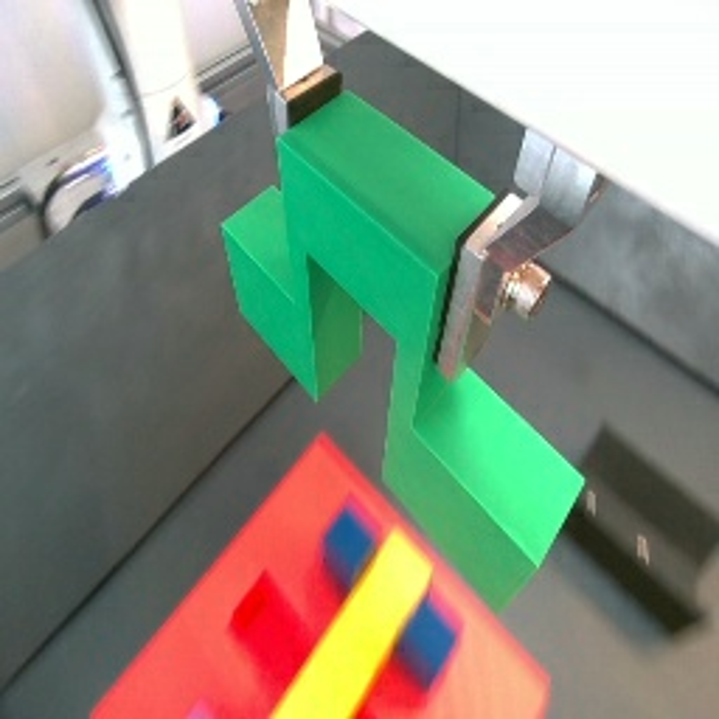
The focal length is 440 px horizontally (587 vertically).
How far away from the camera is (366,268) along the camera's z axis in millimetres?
137

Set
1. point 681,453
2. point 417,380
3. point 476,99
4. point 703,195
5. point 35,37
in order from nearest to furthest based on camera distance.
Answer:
point 703,195 < point 417,380 < point 681,453 < point 476,99 < point 35,37

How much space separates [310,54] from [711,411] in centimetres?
54.2

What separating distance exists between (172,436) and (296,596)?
173 mm

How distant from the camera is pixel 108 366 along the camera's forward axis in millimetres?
388

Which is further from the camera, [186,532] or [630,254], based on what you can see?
[630,254]

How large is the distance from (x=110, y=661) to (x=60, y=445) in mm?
142

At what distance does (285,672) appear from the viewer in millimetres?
345

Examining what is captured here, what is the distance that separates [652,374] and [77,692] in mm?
618

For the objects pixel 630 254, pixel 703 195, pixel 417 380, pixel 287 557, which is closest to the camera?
pixel 703 195

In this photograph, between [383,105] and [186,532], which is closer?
[186,532]

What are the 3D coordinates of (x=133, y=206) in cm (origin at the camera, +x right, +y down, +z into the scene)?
(-19.7, -10.6, 39.5)

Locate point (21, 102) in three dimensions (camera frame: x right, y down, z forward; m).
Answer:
(-0.553, -0.327, 0.731)

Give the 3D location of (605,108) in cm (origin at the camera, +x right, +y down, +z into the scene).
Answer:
(3.6, -2.7, 6.2)

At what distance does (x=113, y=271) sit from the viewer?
1.273 feet

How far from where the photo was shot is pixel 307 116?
0.486 ft

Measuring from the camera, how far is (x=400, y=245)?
120 millimetres

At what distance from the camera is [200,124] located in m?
0.550

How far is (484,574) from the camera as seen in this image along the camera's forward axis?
16.9 centimetres

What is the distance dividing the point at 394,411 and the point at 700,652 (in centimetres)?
38.5

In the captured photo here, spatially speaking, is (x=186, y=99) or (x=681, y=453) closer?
(x=681, y=453)

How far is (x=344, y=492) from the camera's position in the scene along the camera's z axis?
1.235 ft

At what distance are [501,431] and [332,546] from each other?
0.556 ft
